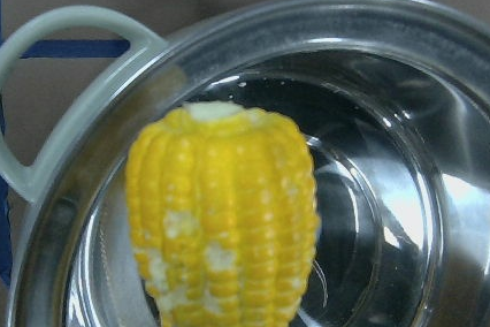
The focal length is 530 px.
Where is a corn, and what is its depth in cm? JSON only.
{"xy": [223, 218], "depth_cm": 13.1}
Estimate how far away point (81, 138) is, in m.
0.17
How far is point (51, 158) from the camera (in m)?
0.17
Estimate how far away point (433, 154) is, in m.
0.27
